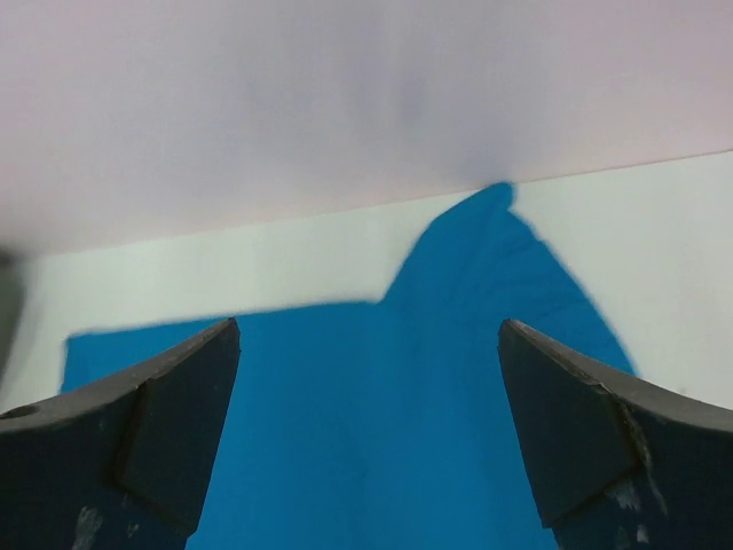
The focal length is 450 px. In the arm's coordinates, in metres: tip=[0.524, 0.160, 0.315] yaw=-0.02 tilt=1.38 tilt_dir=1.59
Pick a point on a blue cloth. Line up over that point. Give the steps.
Blue cloth: at (370, 438)
Spot straight below the gripper: (443, 443)
Gap right in the image ≈ -0.067 m
Gap up in the image ≈ 0.008 m
Image right, in the arm's axes = (cos(yaw), sin(yaw)) = (cos(-0.02), sin(-0.02)) = (1.000, -0.020)
Image up, in the arm's axes = (-sin(yaw), cos(yaw)) = (0.020, 1.000)
Move = gap right · image right + gap up · image up = -0.067 · (1.000, -0.020) + 0.008 · (0.020, 1.000) = (-0.067, 0.009) m
Goal = tip + move = (0.524, 0.160) + (-0.067, 0.009) = (0.457, 0.169) m
Distance to move = √((-0.067)² + 0.009²) = 0.068 m
Already lined up (within 0.02 m)? 0.068 ≥ 0.02, so no
